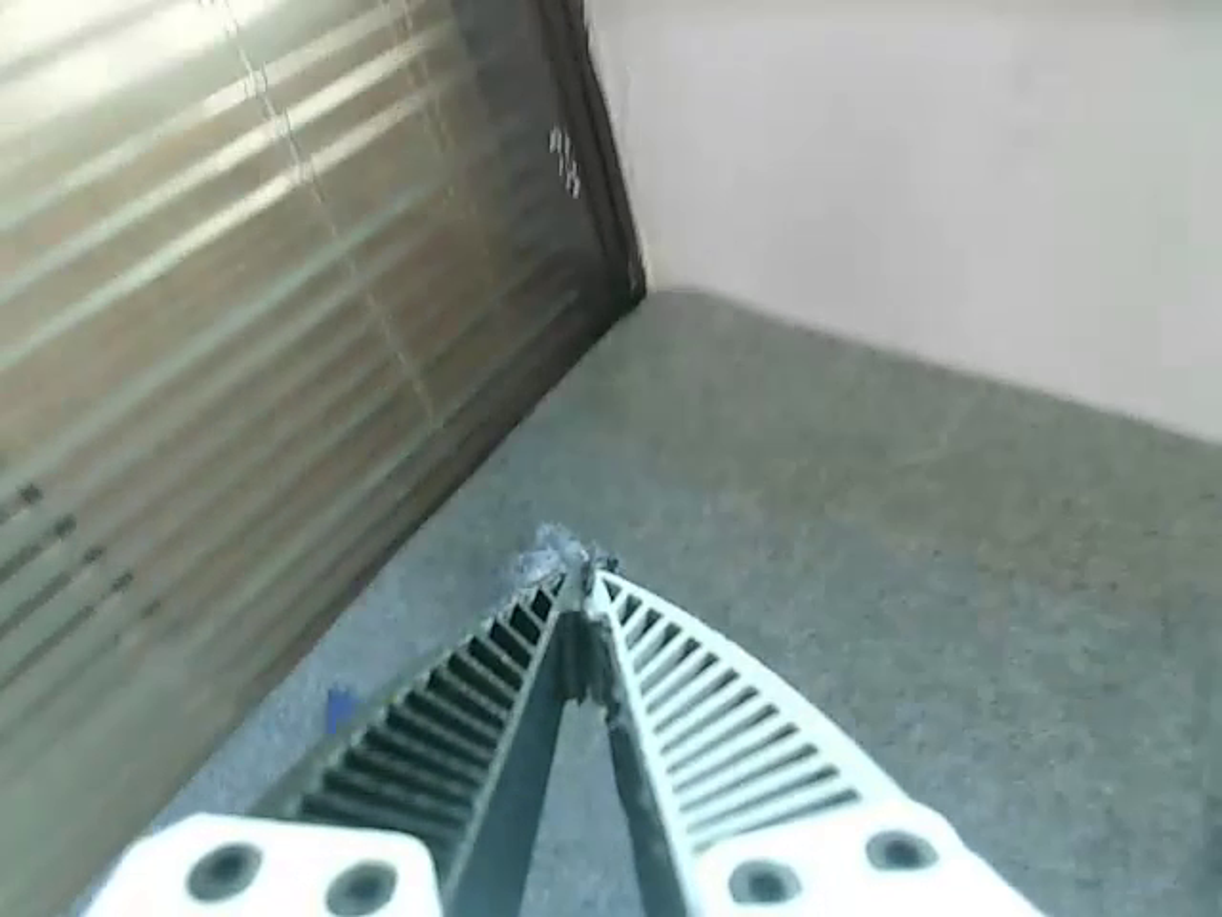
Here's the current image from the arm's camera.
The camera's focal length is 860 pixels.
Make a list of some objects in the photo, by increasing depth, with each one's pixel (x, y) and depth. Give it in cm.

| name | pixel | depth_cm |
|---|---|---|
| window blind | [275, 276] | 46.1 |
| blue plastic object | [340, 705] | 47.6 |

